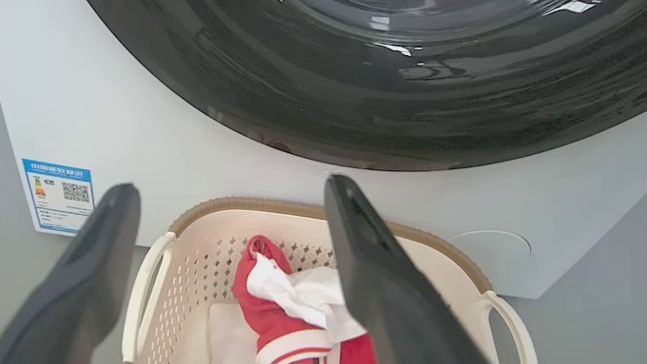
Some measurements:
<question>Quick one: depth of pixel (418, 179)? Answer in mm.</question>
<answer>432 mm</answer>
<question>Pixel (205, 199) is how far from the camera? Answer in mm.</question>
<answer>442 mm</answer>
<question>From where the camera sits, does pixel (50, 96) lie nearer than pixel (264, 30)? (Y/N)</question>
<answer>N</answer>
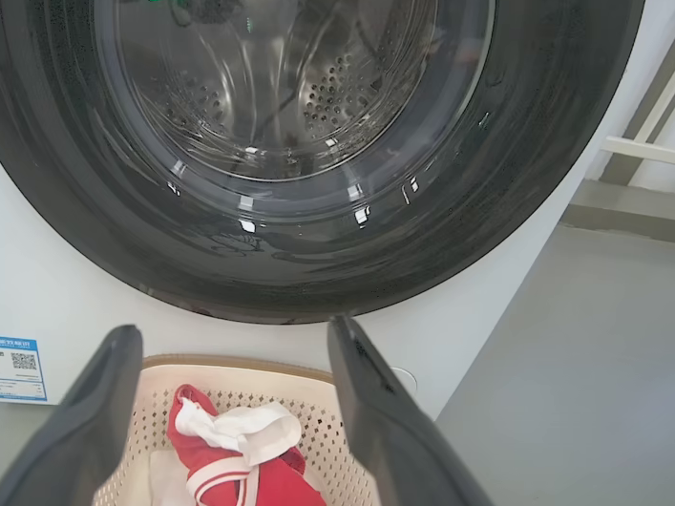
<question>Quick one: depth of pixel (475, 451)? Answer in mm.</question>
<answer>658 mm</answer>
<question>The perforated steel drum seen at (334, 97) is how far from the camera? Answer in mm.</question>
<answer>395 mm</answer>
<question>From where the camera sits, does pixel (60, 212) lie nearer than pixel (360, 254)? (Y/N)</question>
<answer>Y</answer>
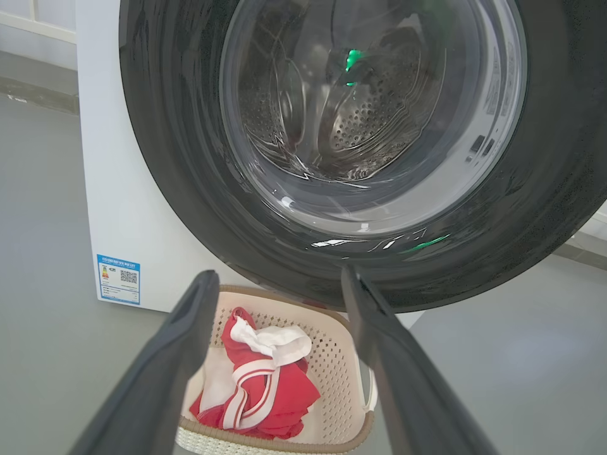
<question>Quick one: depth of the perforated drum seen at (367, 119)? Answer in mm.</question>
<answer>383 mm</answer>
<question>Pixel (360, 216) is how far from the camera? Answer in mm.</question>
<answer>424 mm</answer>
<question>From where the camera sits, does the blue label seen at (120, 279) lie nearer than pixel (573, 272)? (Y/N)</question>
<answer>Y</answer>
